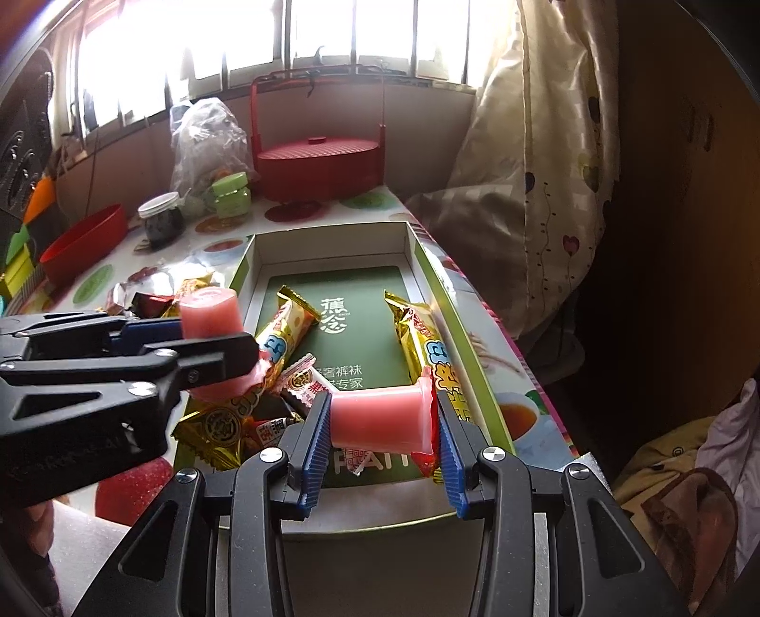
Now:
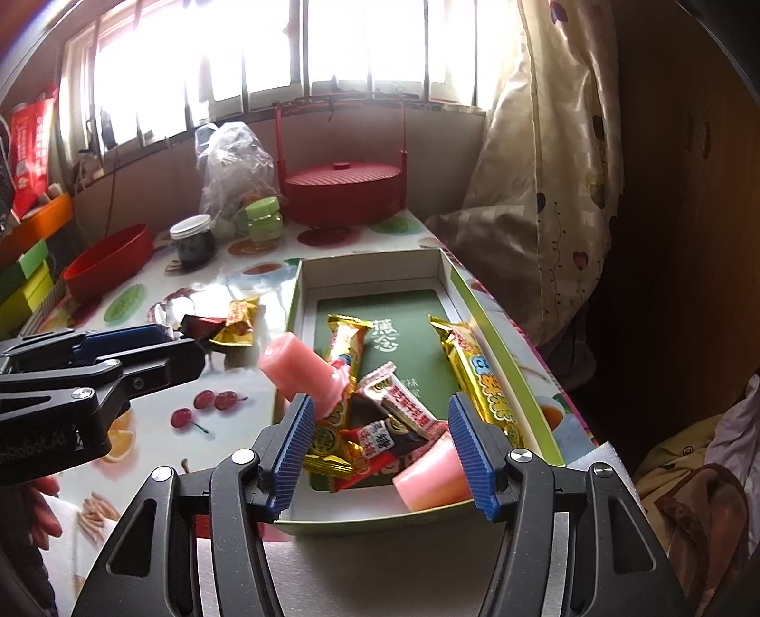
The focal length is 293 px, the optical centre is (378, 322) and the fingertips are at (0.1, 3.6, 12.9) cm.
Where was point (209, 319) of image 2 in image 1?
[158, 298]
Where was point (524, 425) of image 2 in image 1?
[480, 424]
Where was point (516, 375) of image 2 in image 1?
[473, 365]
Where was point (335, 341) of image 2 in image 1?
[274, 319]
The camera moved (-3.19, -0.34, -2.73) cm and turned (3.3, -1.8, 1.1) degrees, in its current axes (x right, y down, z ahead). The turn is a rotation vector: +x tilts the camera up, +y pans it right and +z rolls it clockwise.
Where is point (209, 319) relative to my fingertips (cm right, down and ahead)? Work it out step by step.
Same point in image 1: (158, 298)
Lens distortion: too large to triangulate
Estimated depth ≈ 24.3 cm
Right of the camera ≈ -16.0 cm
Down from the camera ≈ -0.3 cm
Offset = (right, down, depth) - fingertips = (-16.0, -0.3, 24.3) - (0.1, 3.6, 12.9) = (-16.1, -3.9, 11.4) cm
If I closed now, would that point be between the fingertips? no
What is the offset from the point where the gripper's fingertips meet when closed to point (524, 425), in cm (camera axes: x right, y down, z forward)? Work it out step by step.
Same point in image 1: (480, 424)
Lens distortion: too large to triangulate
Estimated depth ≈ 15.4 cm
Right of the camera ≈ 8.8 cm
Down from the camera ≈ 6.3 cm
Offset = (right, down, depth) - fingertips = (8.8, 6.3, 15.4) - (0.1, 3.6, 12.9) = (8.7, 2.7, 2.5) cm
If I closed now, would that point be between the fingertips? no
